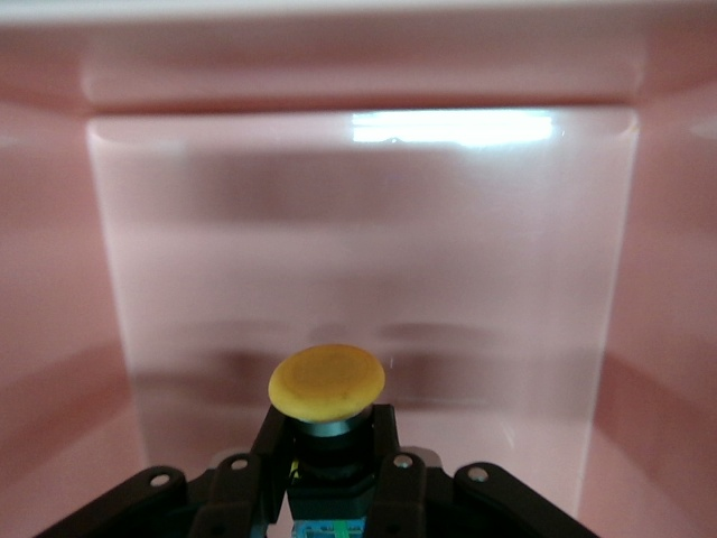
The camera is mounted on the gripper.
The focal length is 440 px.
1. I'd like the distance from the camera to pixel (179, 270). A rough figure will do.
about 192 millimetres
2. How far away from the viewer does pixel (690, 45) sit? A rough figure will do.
about 102 millimetres
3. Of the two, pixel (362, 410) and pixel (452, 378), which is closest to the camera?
pixel (362, 410)
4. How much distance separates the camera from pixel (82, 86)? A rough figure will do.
about 149 millimetres
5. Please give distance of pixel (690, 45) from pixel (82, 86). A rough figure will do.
about 182 millimetres
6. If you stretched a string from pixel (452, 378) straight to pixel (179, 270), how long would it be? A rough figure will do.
about 131 millimetres
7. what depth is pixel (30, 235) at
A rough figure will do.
about 154 millimetres
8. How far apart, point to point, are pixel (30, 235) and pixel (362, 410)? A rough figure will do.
about 133 millimetres
